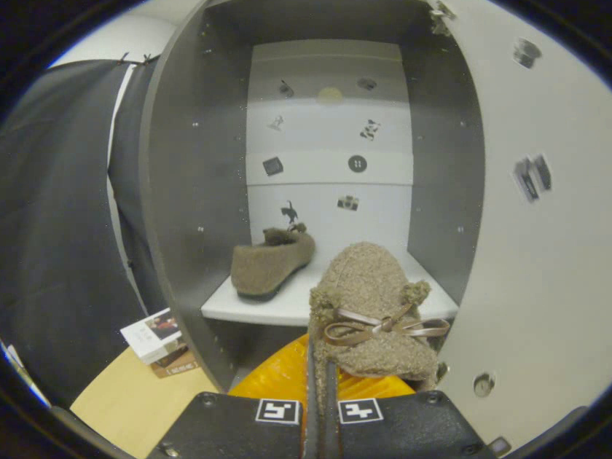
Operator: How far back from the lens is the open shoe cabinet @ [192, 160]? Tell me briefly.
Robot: From where the picture was taken, the open shoe cabinet @ [192, 160] is about 289 millimetres away.
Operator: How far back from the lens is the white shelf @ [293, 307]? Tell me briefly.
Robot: From where the picture was taken, the white shelf @ [293, 307] is about 298 millimetres away.
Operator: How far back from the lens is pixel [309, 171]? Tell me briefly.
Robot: From where the picture was taken, pixel [309, 171] is about 491 millimetres away.
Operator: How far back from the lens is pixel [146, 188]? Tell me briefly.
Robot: From where the picture was taken, pixel [146, 188] is about 209 millimetres away.
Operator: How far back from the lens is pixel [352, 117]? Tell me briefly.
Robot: From where the picture was taken, pixel [352, 117] is about 457 millimetres away.
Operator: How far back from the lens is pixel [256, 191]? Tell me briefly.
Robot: From where the picture was taken, pixel [256, 191] is about 511 millimetres away.
